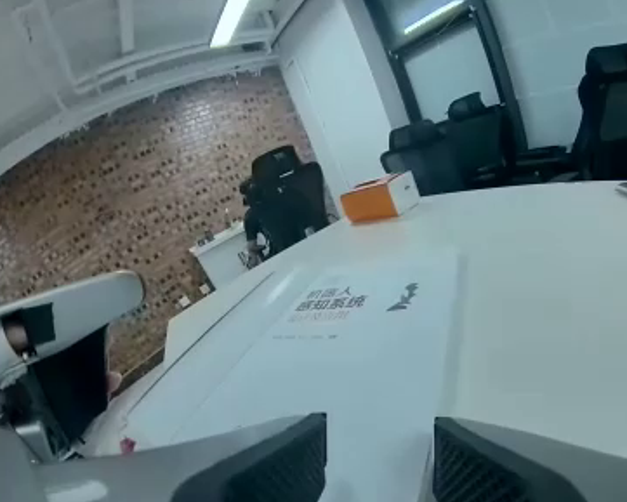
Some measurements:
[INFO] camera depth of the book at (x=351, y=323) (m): 0.213
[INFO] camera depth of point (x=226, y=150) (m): 2.829
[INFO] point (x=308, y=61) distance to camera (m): 2.574
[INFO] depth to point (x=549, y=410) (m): 0.071
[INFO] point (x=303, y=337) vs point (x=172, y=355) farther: point (x=172, y=355)
